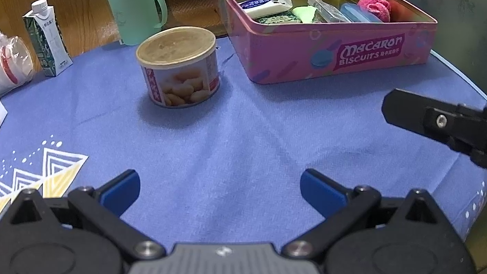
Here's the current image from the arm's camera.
Operator: If the two objects were actually the same size, which would look smaller in the image, the round snack can at (179, 67) or the white tissue pack at (266, 5)?
(a) the white tissue pack (b) the round snack can
Robot: a
Operator: In a depth map from this camera where larger values mean farther, would the green mug at (136, 11) have a smaller value than the round snack can at (179, 67)?
(a) yes (b) no
Robot: b
Operator: With x set to the white tissue pack at (266, 5)'s center column, would img[:, x:] contain the green mug at (136, 11)'s center?
(a) no (b) yes
Robot: a
Operator: Coming at the white tissue pack at (266, 5) from the side opposite the green mug at (136, 11): is that the right or left in the camera image?
(a) left (b) right
Robot: b
